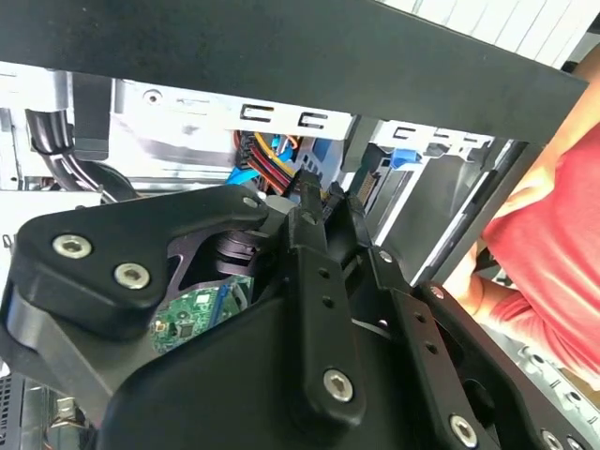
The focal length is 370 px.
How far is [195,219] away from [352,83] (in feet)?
0.238

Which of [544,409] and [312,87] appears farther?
[312,87]

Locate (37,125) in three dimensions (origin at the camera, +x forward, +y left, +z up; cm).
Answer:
(12.0, 8.5, 3.2)

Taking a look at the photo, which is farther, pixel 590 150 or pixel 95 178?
pixel 590 150

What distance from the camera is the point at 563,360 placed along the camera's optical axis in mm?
641

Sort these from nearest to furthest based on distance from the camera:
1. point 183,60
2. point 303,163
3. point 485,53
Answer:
point 183,60
point 485,53
point 303,163

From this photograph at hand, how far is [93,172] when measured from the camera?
154mm

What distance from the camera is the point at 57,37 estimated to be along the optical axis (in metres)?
0.085

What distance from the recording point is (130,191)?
182mm

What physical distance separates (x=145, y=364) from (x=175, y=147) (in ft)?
0.871

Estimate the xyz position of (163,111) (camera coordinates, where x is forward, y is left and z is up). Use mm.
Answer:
(109, 40, 33)

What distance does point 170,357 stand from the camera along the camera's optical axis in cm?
6.5

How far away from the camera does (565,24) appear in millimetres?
408

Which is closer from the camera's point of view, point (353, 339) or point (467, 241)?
point (353, 339)

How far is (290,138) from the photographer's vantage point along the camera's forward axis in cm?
22.0

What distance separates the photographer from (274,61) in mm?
111

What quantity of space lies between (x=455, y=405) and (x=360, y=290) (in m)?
0.050

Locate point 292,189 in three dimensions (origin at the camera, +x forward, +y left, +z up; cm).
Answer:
(15.2, 0.2, 1.3)

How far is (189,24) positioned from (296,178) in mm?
74

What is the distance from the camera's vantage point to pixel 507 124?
17.8cm

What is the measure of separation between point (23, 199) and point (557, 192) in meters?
0.734

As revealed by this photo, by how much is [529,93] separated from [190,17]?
155 millimetres

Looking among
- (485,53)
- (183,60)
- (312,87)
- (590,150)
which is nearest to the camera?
(183,60)
